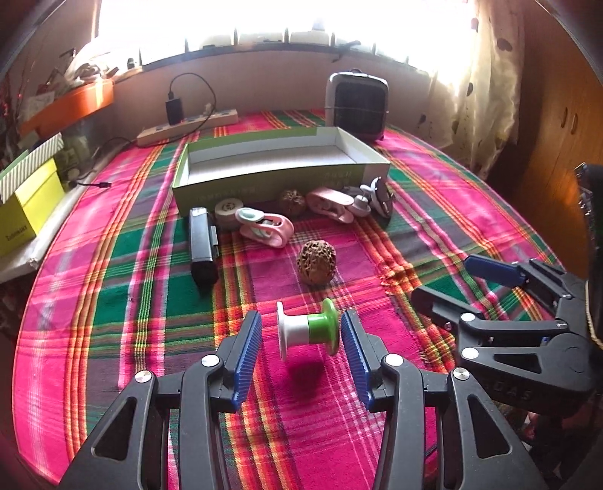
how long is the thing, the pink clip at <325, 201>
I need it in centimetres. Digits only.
4
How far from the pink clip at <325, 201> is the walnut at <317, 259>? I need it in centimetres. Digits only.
9
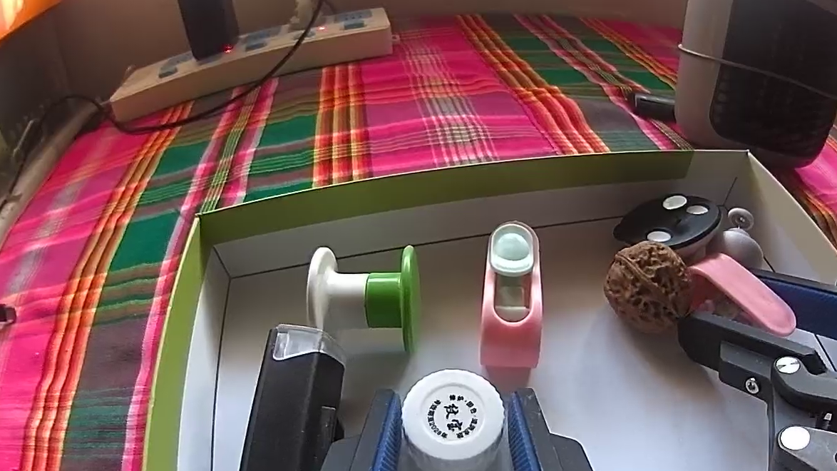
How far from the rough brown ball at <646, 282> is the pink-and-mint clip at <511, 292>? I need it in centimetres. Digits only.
4
